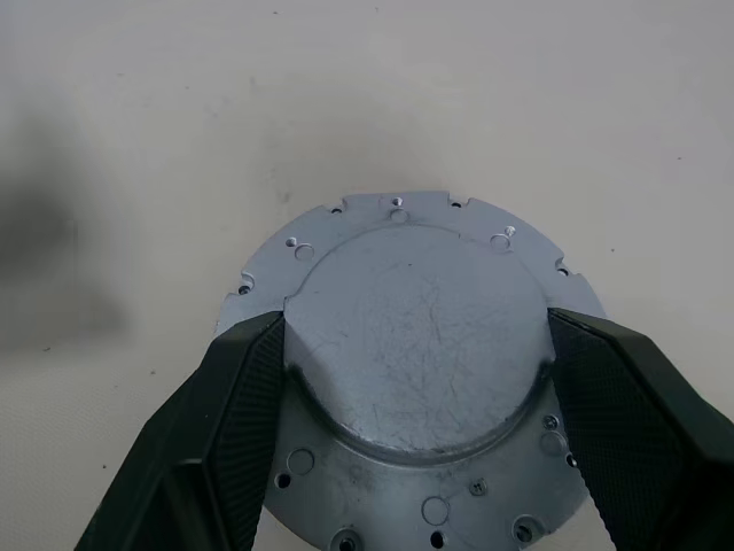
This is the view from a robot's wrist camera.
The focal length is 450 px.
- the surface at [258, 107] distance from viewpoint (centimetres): 18
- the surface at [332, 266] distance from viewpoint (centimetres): 10
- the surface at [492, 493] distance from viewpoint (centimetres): 8
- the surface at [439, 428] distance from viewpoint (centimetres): 8
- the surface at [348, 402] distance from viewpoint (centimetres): 9
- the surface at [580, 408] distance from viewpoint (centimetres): 8
